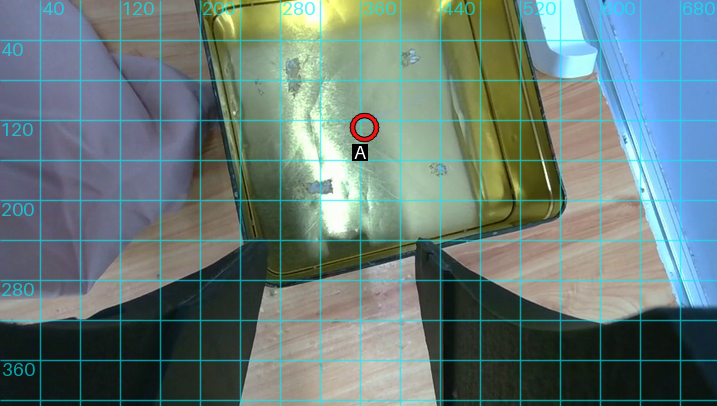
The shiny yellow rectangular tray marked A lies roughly 10.9 centimeters from the fingertips.
